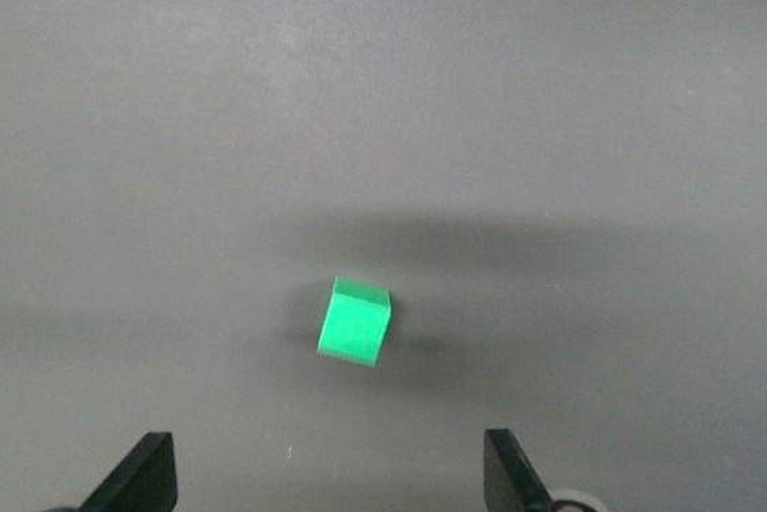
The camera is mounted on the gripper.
Along where the gripper points, the separation between its tips and the green cube is 5 inches.
